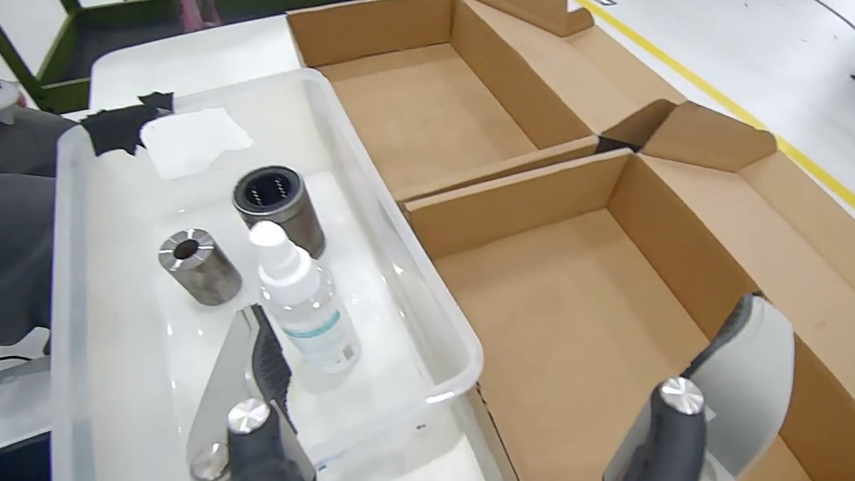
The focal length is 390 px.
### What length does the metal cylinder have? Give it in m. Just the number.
0.062

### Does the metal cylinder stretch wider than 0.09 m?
no

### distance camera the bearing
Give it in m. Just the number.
0.279

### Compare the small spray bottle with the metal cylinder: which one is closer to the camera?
small spray bottle

